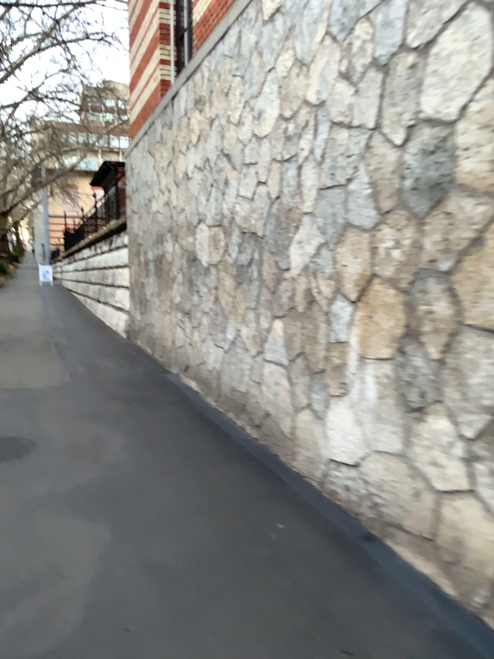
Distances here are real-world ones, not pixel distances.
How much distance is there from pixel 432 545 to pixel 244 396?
2.56 m

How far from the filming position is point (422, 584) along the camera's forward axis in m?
2.54

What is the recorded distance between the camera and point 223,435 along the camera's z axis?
15.9ft

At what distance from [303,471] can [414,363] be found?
1.55m

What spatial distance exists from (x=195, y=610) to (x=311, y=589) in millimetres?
542

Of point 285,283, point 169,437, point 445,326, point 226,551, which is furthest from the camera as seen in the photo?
point 169,437

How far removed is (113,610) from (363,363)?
1.79 meters

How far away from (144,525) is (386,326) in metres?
1.81

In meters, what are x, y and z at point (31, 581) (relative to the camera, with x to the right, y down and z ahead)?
(-1.06, 1.27, 2.67)

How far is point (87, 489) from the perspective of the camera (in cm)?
372

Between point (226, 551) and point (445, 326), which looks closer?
point (445, 326)

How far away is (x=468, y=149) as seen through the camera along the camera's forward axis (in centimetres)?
230

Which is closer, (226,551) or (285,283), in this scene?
(226,551)

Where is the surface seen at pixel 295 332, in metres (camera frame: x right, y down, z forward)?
(0.36, 0.07, 3.92)

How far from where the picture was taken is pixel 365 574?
265cm

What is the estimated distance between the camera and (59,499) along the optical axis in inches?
141

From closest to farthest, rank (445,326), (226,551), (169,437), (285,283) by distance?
(445,326) < (226,551) < (285,283) < (169,437)

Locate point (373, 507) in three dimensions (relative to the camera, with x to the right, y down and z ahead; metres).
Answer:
(0.72, 1.04, 3.06)

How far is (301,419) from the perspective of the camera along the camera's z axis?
3.91 m

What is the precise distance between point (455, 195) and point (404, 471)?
4.54 ft

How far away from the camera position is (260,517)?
3.27 metres

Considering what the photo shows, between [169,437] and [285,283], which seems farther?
[169,437]

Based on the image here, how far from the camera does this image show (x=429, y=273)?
2.54m
